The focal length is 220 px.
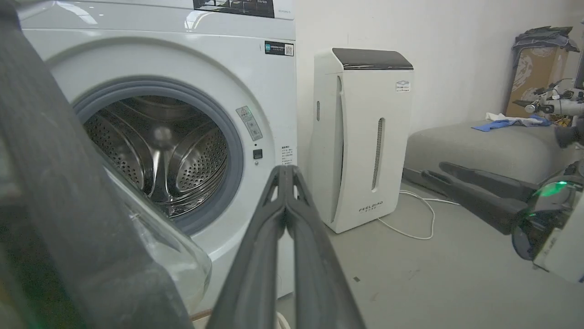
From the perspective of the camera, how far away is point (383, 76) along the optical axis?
32.40 inches

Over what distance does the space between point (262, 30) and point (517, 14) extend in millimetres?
2484

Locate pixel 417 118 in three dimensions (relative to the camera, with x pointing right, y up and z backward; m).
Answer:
(0.868, 0.274, -1.495)

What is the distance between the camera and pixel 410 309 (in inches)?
25.72

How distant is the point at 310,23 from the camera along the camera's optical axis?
40.14 inches

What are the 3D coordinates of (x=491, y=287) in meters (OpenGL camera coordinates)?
(0.675, -0.430, -0.706)

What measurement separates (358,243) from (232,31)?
34.87 inches

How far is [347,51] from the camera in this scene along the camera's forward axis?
80.9cm

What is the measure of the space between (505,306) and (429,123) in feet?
3.993

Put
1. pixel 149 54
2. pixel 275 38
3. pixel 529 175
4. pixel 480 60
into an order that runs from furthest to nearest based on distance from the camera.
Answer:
pixel 480 60, pixel 529 175, pixel 275 38, pixel 149 54

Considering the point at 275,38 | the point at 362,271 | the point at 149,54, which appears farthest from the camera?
the point at 362,271

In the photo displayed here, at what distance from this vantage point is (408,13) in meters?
1.233

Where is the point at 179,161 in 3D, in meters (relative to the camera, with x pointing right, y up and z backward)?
(-0.395, -0.011, -0.796)

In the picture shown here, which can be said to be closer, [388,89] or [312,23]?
[388,89]

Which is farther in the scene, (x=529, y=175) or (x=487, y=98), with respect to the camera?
(x=487, y=98)

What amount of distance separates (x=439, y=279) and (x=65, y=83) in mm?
1109

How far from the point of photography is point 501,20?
5.346 ft

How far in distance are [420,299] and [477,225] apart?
60.5 centimetres

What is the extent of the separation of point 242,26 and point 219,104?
0.511ft

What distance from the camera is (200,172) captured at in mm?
822

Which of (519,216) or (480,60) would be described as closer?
(519,216)

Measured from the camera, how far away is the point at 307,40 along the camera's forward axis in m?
1.038

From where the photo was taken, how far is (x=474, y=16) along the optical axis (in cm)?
147.7
